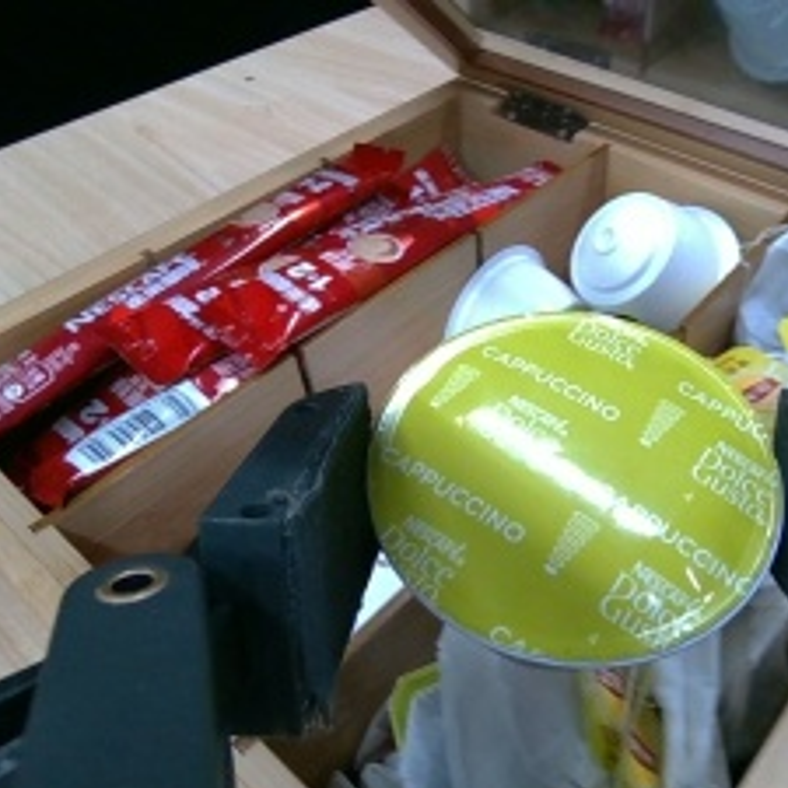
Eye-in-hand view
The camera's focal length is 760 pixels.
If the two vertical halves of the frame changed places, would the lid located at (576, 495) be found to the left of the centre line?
Yes
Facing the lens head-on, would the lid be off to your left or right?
Left
